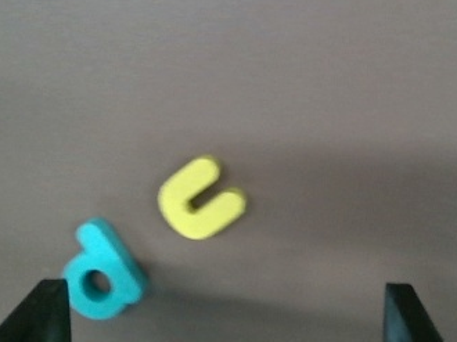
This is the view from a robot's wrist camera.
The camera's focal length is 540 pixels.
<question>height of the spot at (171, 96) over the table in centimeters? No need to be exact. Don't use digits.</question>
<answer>Zero centimetres</answer>
